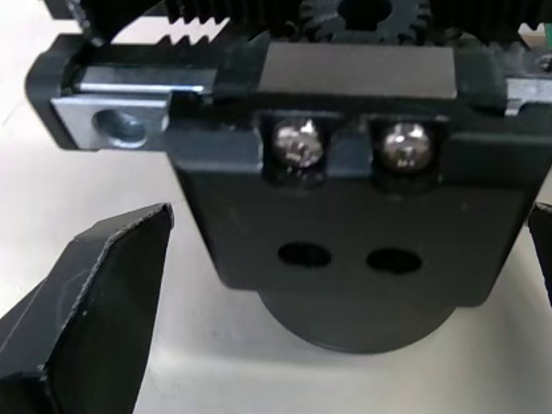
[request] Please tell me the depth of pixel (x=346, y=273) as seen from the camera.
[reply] 7.0 cm
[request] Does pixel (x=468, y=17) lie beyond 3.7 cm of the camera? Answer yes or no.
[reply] yes
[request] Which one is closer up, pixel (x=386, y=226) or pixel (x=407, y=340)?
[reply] pixel (x=386, y=226)
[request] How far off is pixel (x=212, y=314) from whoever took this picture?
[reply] 11.0 cm
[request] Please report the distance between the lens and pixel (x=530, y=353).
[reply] 9.6 cm
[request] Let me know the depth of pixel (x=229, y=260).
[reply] 7.0 cm
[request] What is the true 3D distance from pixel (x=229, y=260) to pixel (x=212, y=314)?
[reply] 4.3 cm
